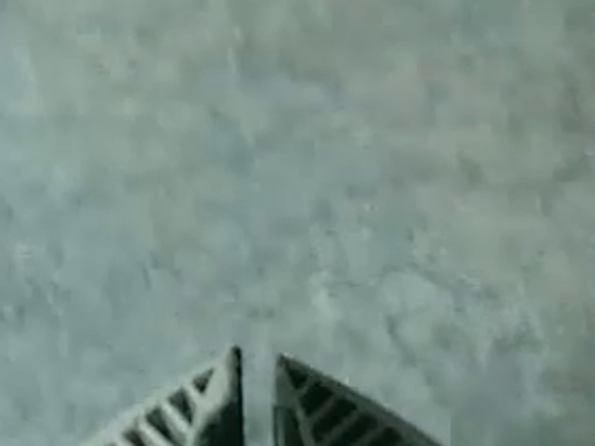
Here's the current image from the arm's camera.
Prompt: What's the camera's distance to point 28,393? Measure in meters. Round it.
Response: 0.27 meters

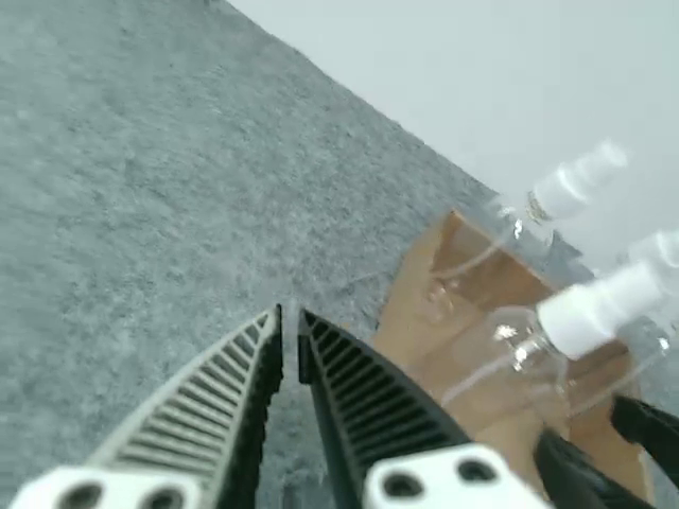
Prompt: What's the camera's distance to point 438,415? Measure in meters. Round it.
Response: 0.09 meters

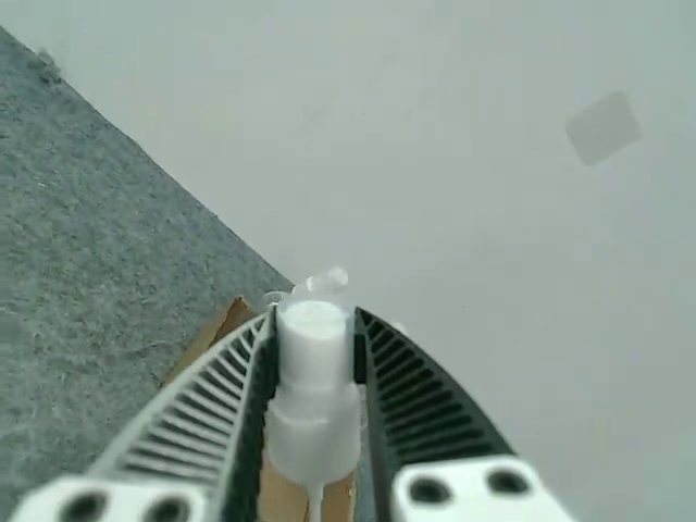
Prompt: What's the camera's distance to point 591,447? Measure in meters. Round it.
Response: 0.75 meters

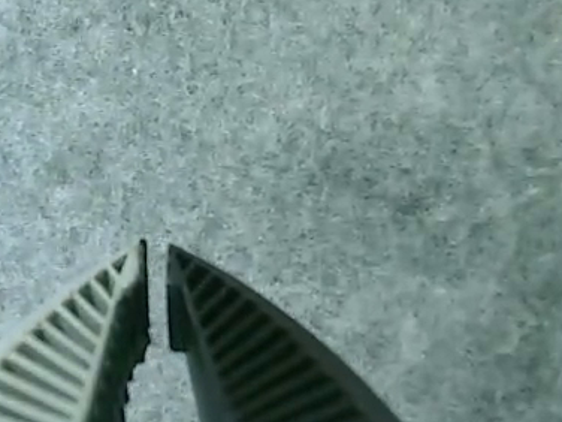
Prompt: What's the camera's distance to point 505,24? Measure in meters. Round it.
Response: 0.22 meters

